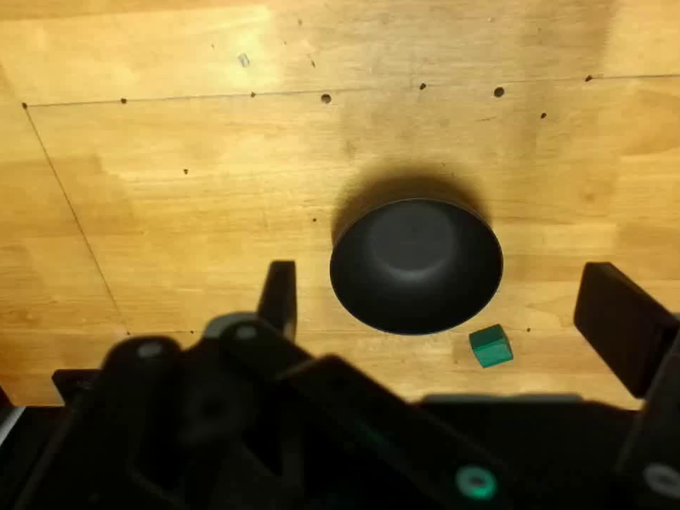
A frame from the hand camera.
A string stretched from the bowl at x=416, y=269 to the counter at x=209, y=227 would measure 24.7 centimeters.
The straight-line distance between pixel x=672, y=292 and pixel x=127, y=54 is 65.4 centimeters.
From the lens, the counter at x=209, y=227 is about 60.0 centimeters away.
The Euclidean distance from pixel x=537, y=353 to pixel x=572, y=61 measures 38.6 centimeters.
